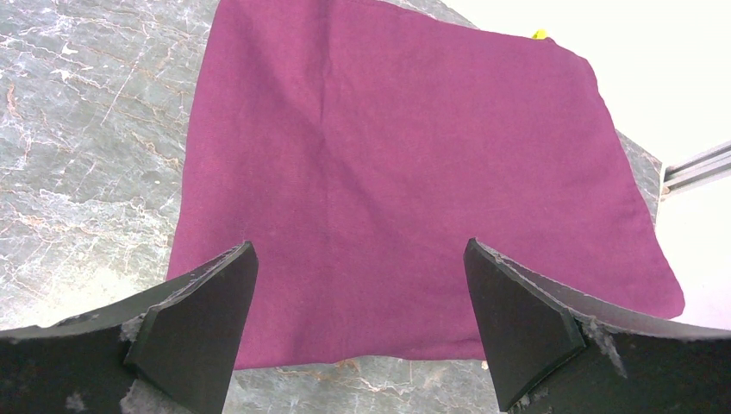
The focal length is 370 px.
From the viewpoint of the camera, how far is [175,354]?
0.086 m

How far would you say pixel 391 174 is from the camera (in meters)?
0.297

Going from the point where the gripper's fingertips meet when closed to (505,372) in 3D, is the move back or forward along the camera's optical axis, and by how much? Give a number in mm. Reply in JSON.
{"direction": "back", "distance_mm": 41}

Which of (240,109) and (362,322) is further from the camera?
(240,109)

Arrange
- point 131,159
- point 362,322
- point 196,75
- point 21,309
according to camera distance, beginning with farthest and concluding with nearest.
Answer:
point 196,75 > point 131,159 > point 21,309 > point 362,322

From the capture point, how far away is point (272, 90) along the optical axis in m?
0.282

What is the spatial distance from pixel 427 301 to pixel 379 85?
0.184 meters

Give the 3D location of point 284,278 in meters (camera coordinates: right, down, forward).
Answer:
(-0.047, 0.042, 0.225)

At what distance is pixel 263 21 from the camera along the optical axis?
288 millimetres

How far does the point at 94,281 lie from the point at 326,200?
175 mm

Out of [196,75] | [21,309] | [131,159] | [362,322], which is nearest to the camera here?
[362,322]

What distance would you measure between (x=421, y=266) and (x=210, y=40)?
0.746ft

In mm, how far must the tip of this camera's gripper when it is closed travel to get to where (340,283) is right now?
90

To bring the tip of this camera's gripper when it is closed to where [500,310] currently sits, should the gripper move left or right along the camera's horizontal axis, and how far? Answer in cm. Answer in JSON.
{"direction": "right", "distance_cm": 4.3}

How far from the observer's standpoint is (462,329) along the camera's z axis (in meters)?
0.237

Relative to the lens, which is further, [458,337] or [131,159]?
[131,159]

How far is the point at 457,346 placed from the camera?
0.247 meters

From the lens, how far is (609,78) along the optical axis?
477mm

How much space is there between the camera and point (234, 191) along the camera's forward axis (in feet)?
0.784

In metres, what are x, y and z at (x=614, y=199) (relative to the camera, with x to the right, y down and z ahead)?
(0.226, -0.008, 0.333)

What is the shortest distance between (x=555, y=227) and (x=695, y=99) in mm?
308

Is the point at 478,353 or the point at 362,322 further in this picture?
the point at 478,353

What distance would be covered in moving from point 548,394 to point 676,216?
55.7cm

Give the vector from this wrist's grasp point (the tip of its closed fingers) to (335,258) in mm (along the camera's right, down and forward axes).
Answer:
(-17, 16, 93)

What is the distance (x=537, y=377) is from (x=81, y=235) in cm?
30.9

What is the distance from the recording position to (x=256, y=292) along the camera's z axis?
215 mm

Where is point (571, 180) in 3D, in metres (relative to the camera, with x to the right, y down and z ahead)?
(0.189, -0.025, 0.337)
